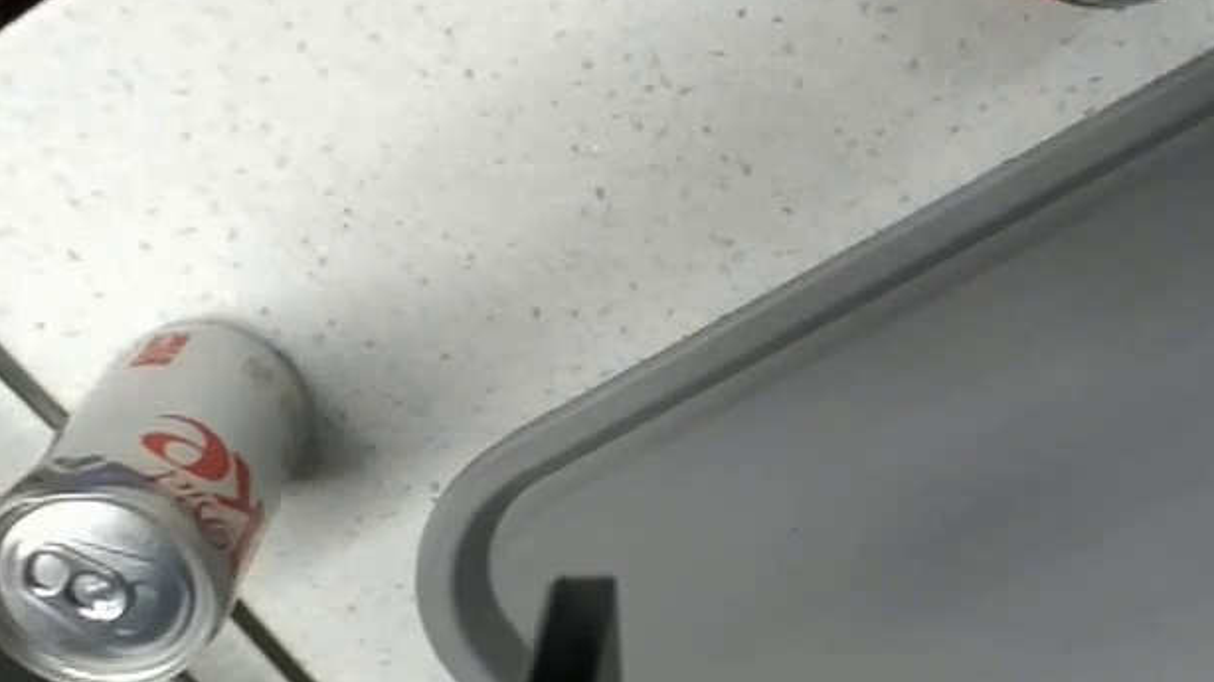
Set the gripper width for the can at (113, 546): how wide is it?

5.5 centimeters

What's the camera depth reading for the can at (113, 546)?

32.4 centimeters

